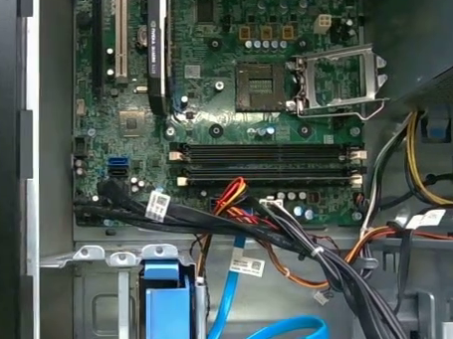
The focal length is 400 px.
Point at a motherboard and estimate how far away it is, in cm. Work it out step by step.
Position in the image: (190, 77)
Edge pixels: (74, 101), (348, 101)
Apparent size = 348 - 74 = 274 px
Actual size ≈ 22.5 cm
Depth = focal length * actual size / apparent size = 400 * 22.5 / 274 = 32.8 cm
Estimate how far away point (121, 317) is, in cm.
19.3
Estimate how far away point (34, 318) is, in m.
0.180
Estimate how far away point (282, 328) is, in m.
0.236
